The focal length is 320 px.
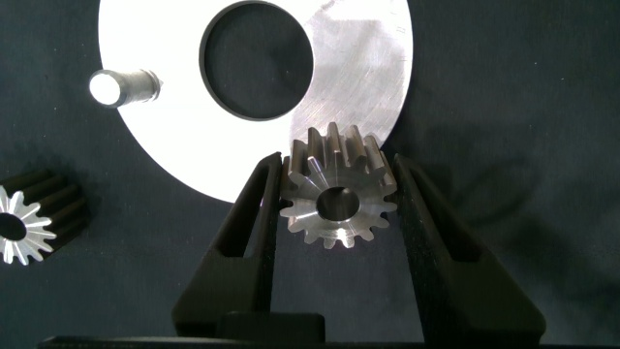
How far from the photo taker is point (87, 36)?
5.42 inches

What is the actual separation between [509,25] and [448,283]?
4.89 inches

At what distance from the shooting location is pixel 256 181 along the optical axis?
0.340 ft

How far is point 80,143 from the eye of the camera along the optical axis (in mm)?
154

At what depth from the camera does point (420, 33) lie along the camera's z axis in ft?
0.450

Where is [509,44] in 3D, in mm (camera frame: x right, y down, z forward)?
(89, -58, 139)

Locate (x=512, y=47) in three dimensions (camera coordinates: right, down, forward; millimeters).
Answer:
(91, -57, 139)

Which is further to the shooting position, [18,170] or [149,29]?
[18,170]

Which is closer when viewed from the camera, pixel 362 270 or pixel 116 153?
pixel 116 153

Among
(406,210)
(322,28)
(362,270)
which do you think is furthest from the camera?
(362,270)

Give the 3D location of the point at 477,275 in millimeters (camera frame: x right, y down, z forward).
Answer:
(39, 24, 73)

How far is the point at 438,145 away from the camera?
0.506ft

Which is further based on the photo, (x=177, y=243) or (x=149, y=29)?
(x=177, y=243)

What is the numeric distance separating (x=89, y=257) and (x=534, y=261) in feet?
0.830

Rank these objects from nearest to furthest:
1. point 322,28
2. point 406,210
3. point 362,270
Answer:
point 406,210 → point 322,28 → point 362,270

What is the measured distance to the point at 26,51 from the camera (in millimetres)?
140

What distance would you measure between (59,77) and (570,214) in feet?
0.869

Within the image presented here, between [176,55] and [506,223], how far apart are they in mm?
184

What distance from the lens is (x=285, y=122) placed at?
5.66 inches

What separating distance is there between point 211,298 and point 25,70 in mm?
152

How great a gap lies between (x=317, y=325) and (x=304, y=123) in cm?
9.9

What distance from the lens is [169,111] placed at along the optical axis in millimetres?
143

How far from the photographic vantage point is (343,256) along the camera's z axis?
0.175 metres
